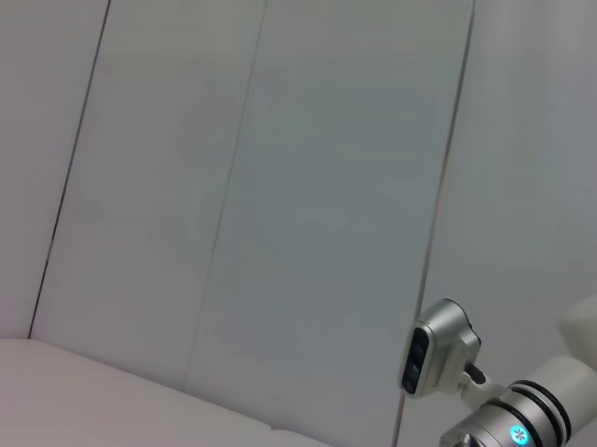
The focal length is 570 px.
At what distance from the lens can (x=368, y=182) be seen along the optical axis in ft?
2.989

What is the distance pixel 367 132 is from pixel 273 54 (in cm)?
24.8

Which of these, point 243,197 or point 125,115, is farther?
point 125,115

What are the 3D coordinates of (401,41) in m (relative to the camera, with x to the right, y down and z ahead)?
(0.177, -0.303, 0.928)

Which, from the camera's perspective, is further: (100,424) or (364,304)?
(364,304)

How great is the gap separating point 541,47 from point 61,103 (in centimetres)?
89.6

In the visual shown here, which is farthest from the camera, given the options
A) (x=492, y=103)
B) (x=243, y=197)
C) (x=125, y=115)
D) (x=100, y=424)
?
(x=125, y=115)

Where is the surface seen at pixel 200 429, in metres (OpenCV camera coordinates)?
(-0.129, 0.284, 0.800)

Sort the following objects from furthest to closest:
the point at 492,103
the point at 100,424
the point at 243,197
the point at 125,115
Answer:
the point at 125,115 → the point at 243,197 → the point at 492,103 → the point at 100,424

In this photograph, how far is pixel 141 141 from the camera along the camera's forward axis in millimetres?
1138

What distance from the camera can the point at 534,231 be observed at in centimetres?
79.2

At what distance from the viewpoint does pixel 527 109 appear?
2.702 ft

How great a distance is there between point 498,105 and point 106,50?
807 mm

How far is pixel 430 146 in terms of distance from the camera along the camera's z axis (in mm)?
876

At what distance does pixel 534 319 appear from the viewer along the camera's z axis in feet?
2.544

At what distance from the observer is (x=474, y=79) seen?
864mm

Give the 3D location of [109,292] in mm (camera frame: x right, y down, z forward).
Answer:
(-356, 128, 1114)

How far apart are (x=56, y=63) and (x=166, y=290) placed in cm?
50.9

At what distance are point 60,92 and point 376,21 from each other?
2.122 feet

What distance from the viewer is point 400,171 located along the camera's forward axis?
891 millimetres

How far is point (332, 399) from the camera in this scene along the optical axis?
88.3 centimetres

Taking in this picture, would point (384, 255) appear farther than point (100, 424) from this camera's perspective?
Yes

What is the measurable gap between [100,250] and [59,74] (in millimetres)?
364
